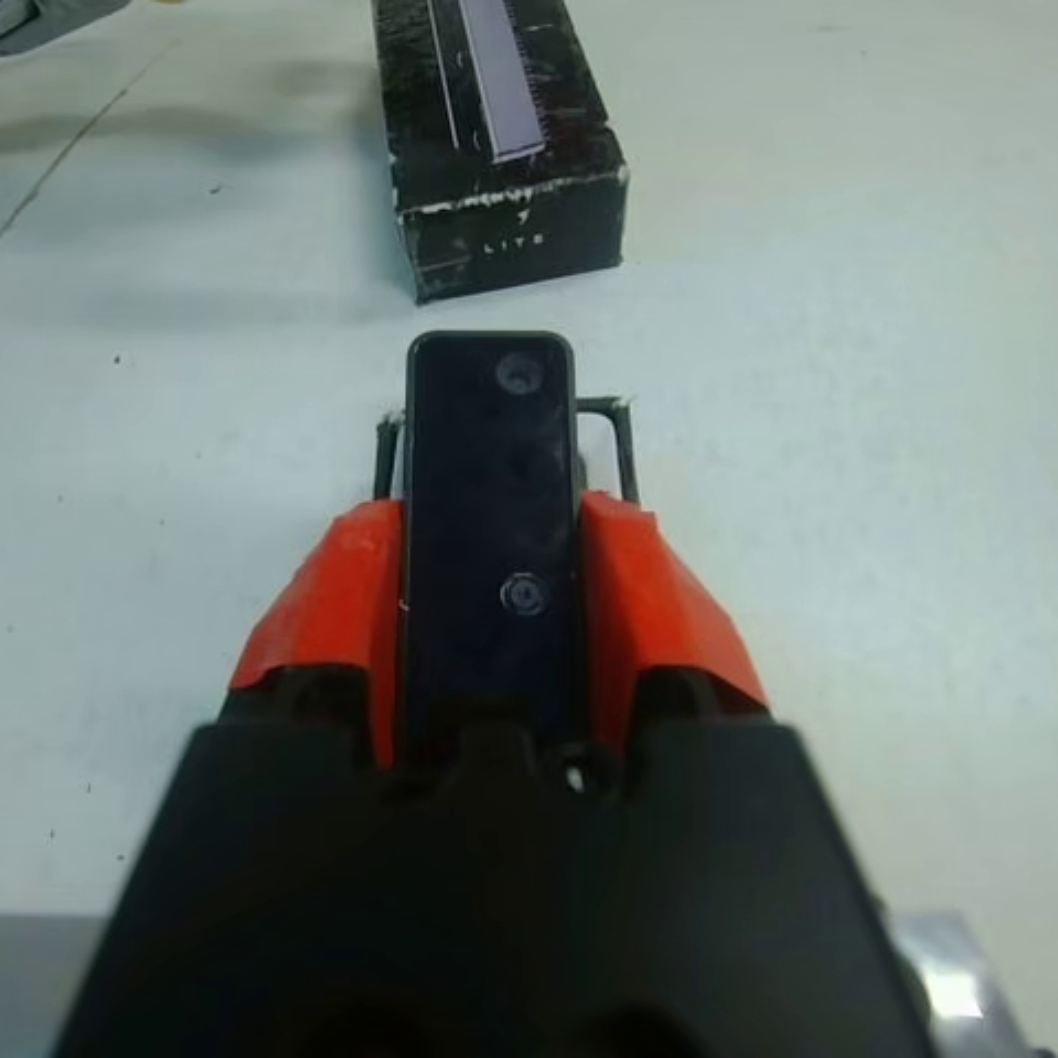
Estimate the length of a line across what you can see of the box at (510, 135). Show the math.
Real size ≈ 5.5 cm
Endpoints: (390, 152), (606, 123)
Apparent size = √((606 - 390)² + (152 - 123)²) = 218 px
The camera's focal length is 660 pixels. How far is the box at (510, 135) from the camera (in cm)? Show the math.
Depth = focal length × real size / apparent size = 660 × 5.5 / 218 = 16.7 cm
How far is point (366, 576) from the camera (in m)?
0.094
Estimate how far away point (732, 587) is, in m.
0.137
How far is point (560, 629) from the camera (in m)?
0.107
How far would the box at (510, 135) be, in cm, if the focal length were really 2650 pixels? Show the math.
Depth = focal length × real size / apparent size = 2650 × 5.5 / 218 = 66.9 cm
